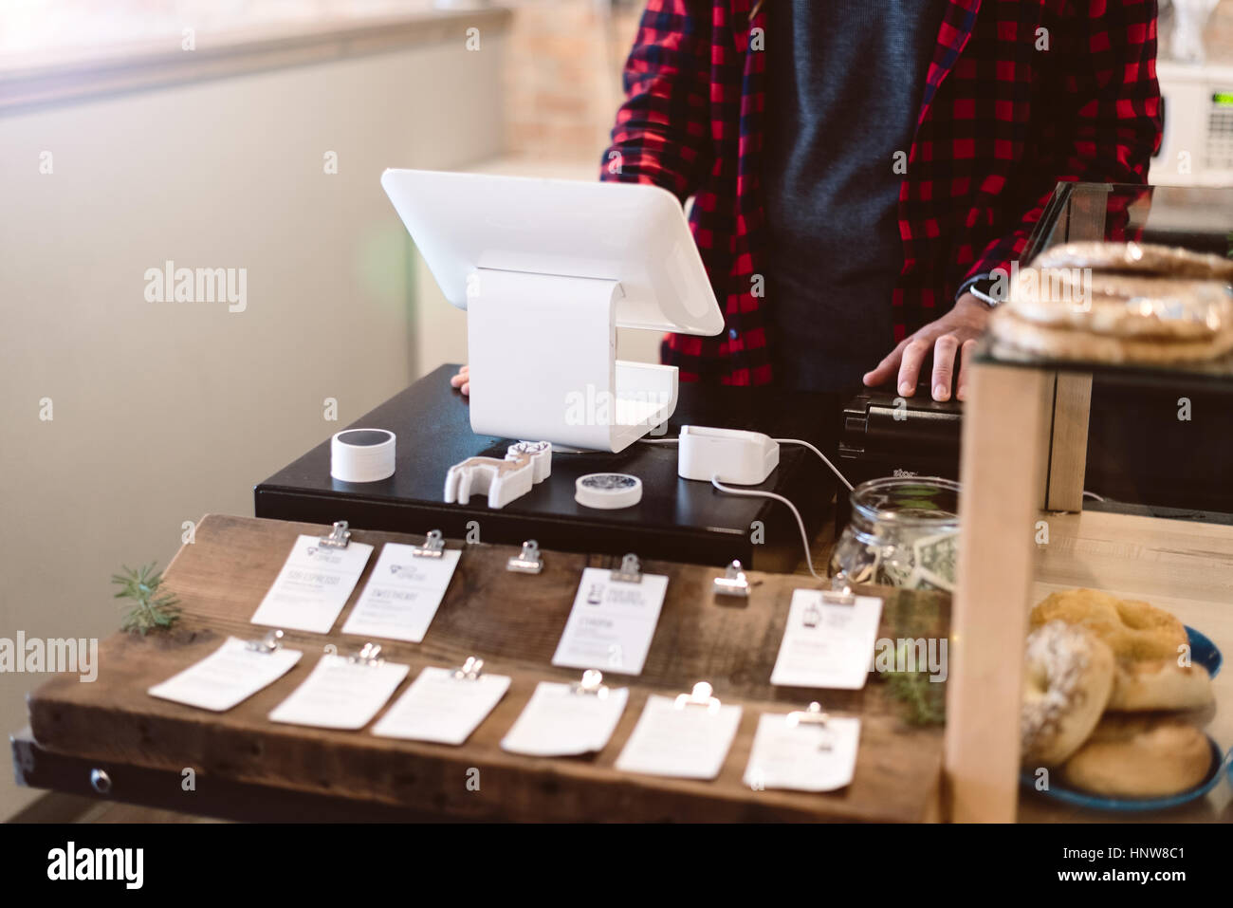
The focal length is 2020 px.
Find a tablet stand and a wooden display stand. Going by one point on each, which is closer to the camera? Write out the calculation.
Tablet stand: at (558, 361), depth ≈ 172.8 cm
Wooden display stand: at (457, 634), depth ≈ 151.6 cm
Comparison: 151.6 < 172.8
Closer: wooden display stand
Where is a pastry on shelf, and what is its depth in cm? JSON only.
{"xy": [1139, 758], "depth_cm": 137.7}
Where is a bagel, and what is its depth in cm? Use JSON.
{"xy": [1116, 623], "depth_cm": 144.0}
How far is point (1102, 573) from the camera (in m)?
1.72
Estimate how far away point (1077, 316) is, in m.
1.23
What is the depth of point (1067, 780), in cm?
138.7
